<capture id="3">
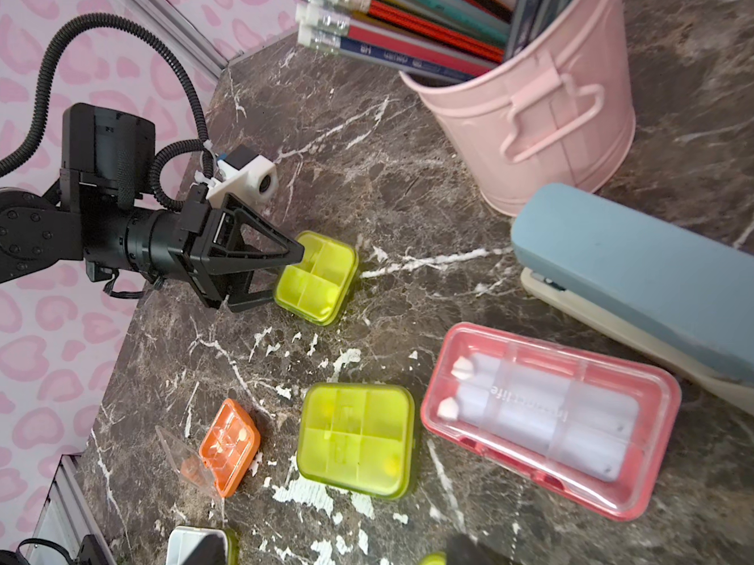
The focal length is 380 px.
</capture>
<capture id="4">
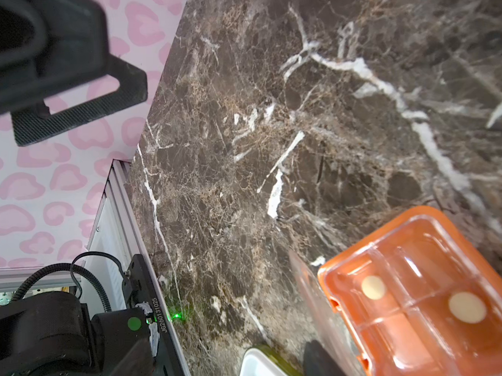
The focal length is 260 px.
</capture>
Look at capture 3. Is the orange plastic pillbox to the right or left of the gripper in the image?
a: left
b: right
a

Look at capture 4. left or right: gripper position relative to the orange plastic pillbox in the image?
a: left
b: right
a

